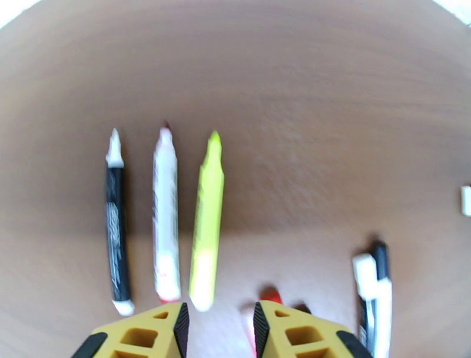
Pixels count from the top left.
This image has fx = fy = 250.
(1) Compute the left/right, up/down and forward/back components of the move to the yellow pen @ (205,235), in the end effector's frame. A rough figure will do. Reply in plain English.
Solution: The gripper should go 15 mm left, 20 mm down and 73 mm forward.
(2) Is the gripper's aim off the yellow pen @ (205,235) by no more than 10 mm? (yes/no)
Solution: No
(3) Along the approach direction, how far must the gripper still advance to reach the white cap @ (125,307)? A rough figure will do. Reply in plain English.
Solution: It's 42 mm.
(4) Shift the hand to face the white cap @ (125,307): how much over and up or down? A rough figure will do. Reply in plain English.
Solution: Shift 77 mm left and 69 mm down.
